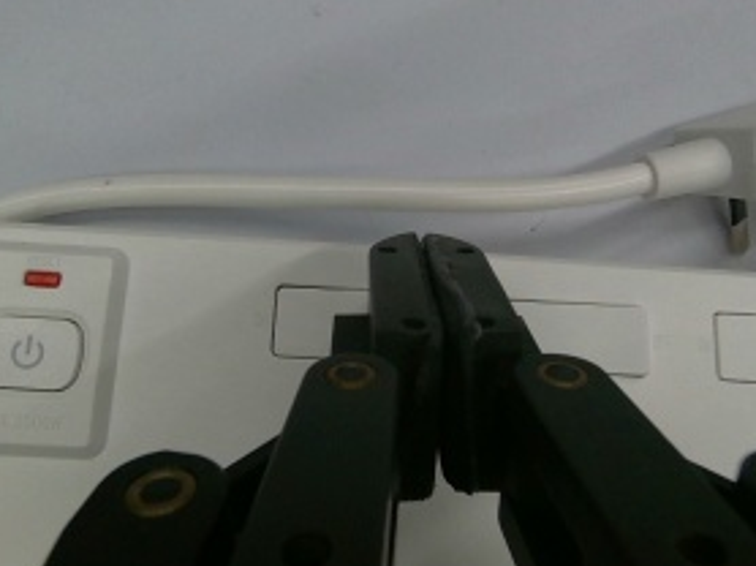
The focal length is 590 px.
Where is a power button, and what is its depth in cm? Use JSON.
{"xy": [31, 349], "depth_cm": 10.8}
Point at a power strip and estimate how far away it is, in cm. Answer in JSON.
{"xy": [134, 341], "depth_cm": 11.2}
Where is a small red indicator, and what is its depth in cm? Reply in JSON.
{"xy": [39, 278], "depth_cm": 11.1}
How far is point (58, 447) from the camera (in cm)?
10.6
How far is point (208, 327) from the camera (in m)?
0.114
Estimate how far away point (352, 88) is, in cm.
15.4
